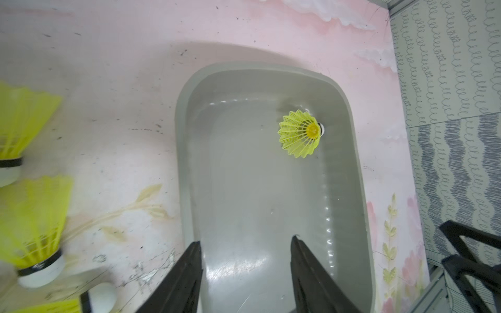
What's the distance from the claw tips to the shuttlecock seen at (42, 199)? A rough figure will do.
approx. 7 inches

